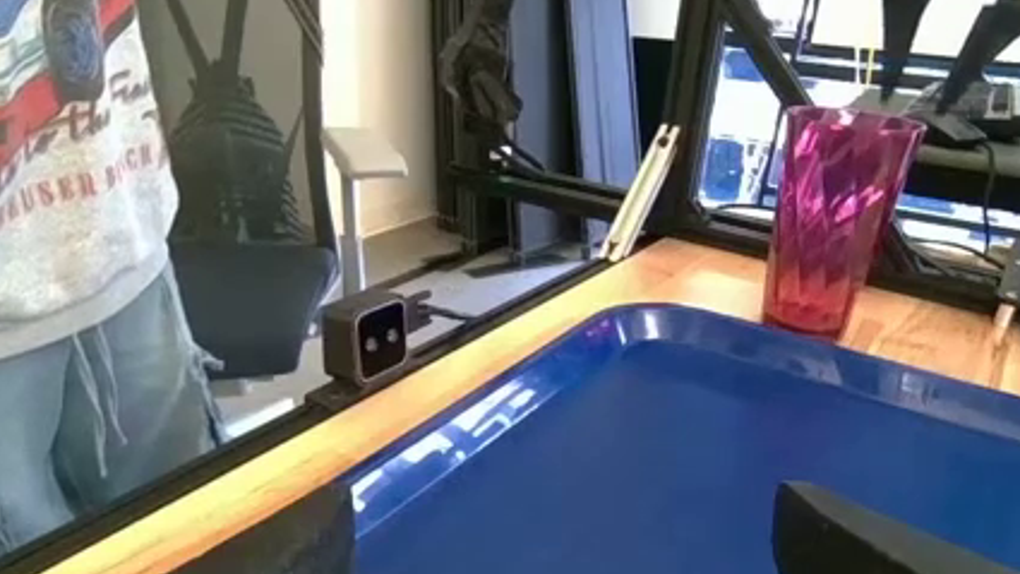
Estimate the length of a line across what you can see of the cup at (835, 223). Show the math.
Real size ≈ 7.6 cm
Edge pixels: (776, 215), (882, 230)
Apparent size = √((882 − 776)² + (230 − 215)²) = 107 px
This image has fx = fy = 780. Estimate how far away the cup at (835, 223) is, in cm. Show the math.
Distance = focal length × real size / apparent size = 780 × 7.6 / 107 = 55.4 cm
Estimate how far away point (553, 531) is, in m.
0.38
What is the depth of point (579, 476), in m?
0.42
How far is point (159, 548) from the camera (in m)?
0.35
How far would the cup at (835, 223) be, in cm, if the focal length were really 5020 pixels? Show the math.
Distance = focal length × real size / apparent size = 5020 × 7.6 / 107 = 356.6 cm
